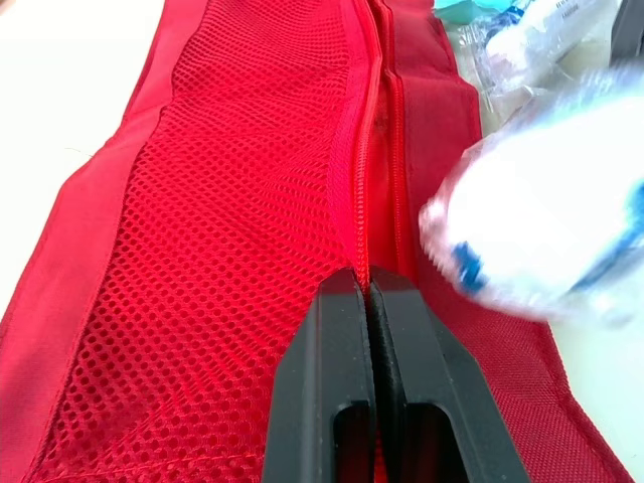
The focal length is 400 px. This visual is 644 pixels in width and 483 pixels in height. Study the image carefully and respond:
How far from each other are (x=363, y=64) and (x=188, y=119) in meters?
0.078

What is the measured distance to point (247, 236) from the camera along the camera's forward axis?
5.16 inches

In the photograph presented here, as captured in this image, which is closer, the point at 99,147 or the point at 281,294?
the point at 281,294

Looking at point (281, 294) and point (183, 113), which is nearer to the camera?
point (281, 294)

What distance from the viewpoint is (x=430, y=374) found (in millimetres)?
60

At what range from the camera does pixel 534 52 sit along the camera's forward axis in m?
0.186

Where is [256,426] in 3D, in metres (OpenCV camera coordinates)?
(-0.016, 0.044, 0.095)

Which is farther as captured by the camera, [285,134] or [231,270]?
[285,134]

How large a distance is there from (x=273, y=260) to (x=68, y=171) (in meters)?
0.145

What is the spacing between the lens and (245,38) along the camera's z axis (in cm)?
19.3

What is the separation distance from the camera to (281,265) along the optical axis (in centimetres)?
12.0

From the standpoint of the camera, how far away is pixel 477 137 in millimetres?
167

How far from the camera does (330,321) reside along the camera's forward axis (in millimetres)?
69

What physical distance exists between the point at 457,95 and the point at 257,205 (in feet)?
0.340

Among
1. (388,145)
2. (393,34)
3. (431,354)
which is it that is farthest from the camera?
(393,34)

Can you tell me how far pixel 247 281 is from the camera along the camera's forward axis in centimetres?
12.0

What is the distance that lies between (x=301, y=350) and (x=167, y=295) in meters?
0.073

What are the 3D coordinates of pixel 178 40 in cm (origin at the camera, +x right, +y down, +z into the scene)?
(-7.5, -10.4, 20.1)

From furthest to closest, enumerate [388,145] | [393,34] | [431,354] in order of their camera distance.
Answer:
[393,34]
[388,145]
[431,354]

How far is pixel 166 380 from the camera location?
0.109 metres

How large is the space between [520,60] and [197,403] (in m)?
0.202

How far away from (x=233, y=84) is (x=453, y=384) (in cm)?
16.4

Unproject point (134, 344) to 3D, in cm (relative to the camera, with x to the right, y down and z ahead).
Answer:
(-5.7, 3.1, 11.7)
